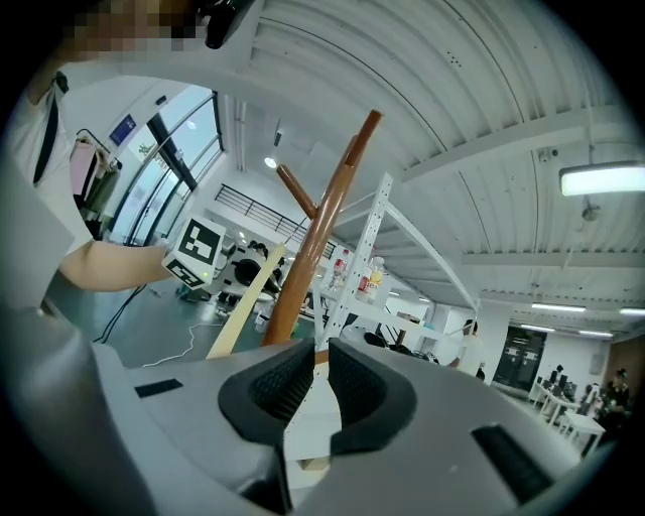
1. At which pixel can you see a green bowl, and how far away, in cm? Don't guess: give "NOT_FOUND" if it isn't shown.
NOT_FOUND
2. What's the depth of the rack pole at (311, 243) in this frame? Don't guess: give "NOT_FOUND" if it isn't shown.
Approx. 18.7 cm.
